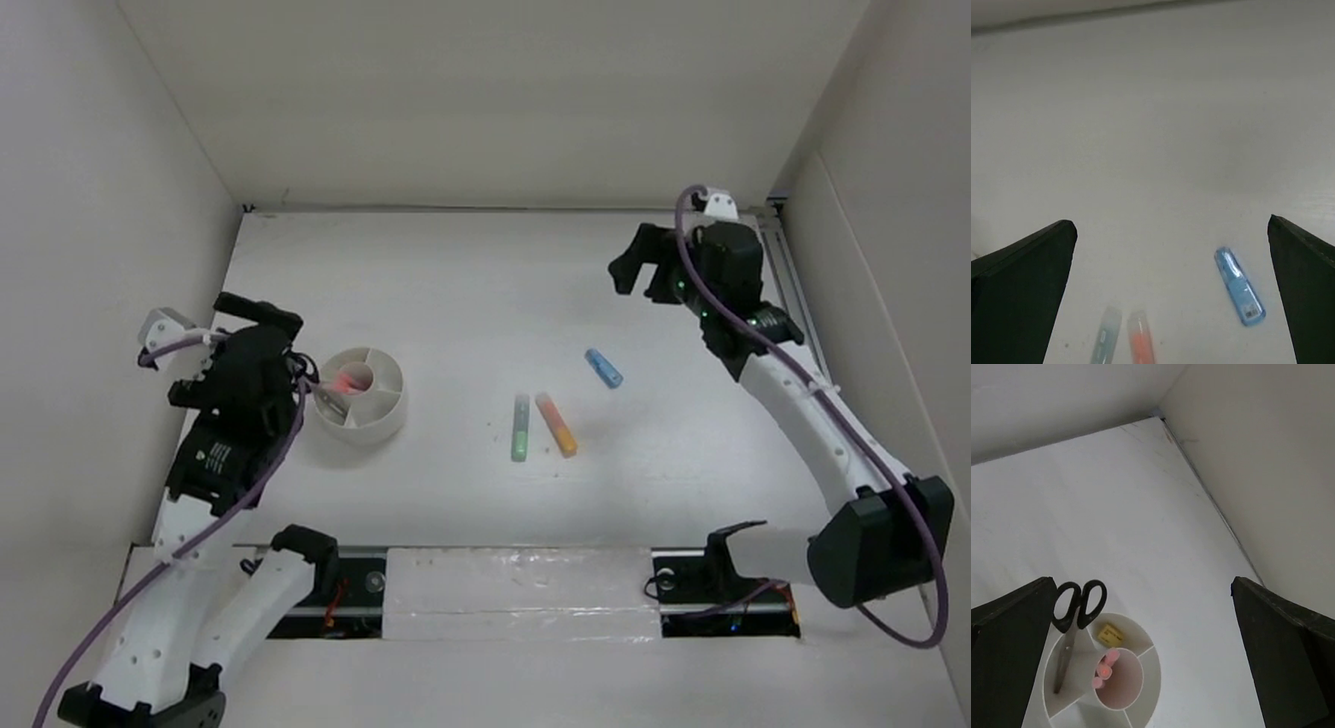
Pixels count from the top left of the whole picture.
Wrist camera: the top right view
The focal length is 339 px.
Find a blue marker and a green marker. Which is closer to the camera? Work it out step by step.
Blue marker: pixel (1239, 285), depth ≈ 35.9 cm
Green marker: pixel (1102, 343), depth ≈ 39.9 cm
Compare the depths: 35.9 < 39.9
Closer to the camera: blue marker
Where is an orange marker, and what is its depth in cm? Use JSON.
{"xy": [1140, 350], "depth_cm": 38.2}
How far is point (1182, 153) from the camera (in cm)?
44.0
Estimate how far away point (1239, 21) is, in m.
0.467
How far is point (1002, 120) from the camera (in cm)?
57.3
